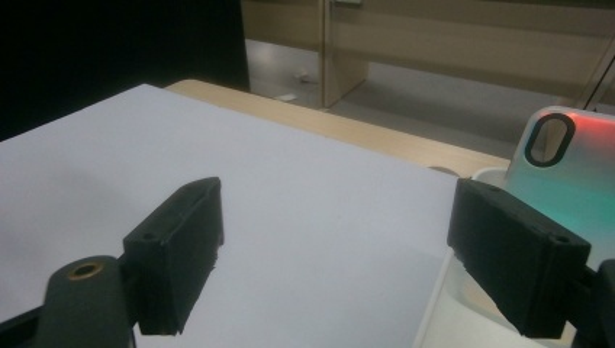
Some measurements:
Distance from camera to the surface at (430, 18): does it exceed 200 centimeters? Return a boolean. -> false
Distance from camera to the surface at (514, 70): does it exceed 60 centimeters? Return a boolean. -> true
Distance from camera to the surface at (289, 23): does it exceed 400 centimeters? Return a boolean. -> false
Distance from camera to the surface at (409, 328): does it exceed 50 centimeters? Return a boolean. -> false
